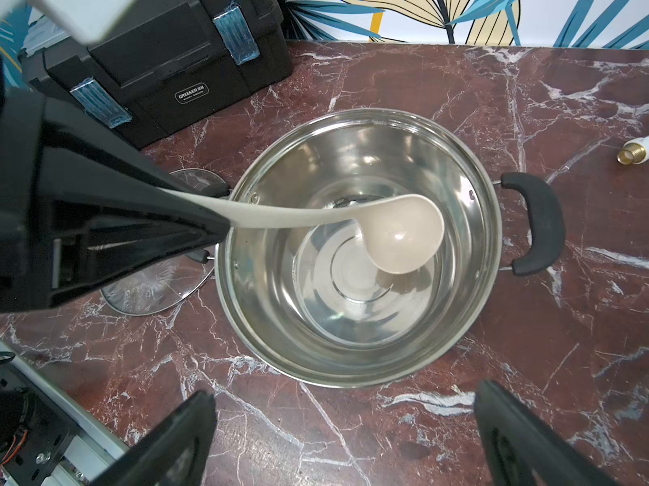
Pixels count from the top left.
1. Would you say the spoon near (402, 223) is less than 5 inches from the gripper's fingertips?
No.
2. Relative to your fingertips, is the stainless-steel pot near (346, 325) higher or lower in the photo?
Higher.
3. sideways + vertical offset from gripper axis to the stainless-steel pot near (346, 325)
0.2 centimetres right, then 14.5 centimetres down.
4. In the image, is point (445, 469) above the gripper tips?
No.
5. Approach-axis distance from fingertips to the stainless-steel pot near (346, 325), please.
18.8 centimetres.
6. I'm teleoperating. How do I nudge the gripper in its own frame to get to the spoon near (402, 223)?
6.1 centimetres right, then 2.7 centimetres down, then 20.1 centimetres forward.
